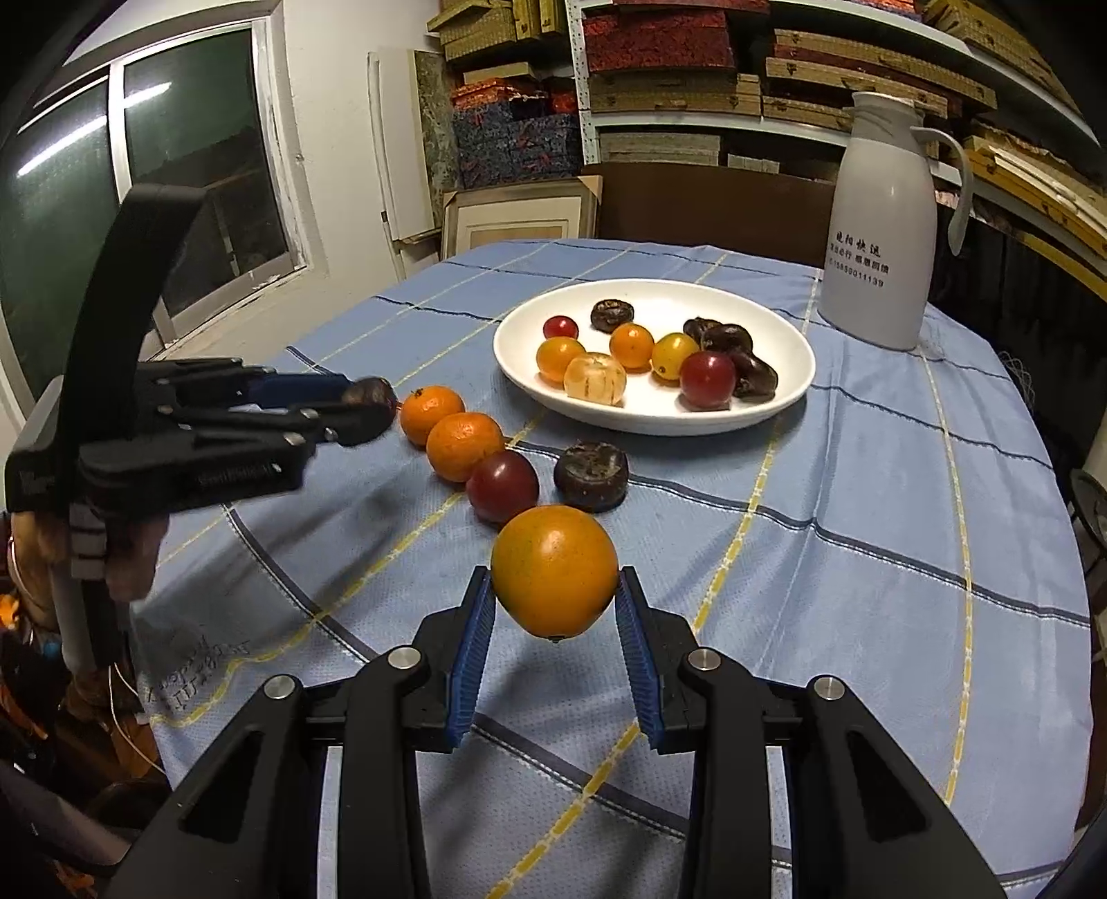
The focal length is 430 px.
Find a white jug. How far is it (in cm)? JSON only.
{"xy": [882, 276], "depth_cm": 31.3}
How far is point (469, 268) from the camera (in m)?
0.640
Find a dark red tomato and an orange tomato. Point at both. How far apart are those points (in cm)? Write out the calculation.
Dark red tomato: at (501, 488), depth ≈ 21.2 cm
Orange tomato: at (555, 563), depth ≈ 10.2 cm
Offset in the image plane ≈ 3.0 cm
Depth offset = 21.2 - 10.2 = 11.0 cm
Total distance = √(offset in the image plane² + depth offset²) = √(3.0² + 11.0²) = 11.4 cm
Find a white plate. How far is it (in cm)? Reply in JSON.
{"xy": [786, 350], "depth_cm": 30.9}
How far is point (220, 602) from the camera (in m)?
0.192
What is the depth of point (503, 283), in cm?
55.5
